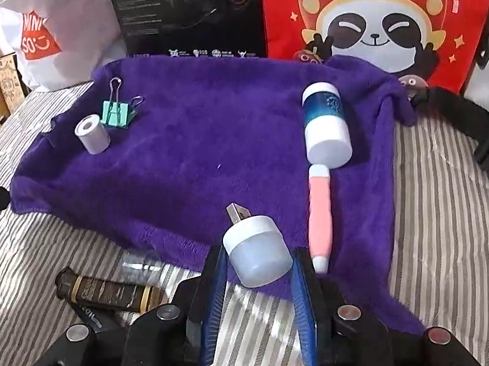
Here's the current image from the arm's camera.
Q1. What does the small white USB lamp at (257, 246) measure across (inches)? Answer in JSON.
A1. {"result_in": 0.9}

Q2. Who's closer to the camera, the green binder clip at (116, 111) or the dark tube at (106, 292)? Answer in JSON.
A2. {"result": "dark tube"}

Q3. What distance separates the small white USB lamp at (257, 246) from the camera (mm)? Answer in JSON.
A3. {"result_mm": 111}

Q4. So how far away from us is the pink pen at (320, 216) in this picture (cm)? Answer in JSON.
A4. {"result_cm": 20.5}

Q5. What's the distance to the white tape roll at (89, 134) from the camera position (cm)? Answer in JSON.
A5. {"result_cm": 26.4}

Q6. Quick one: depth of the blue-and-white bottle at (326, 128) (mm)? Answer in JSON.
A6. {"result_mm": 224}

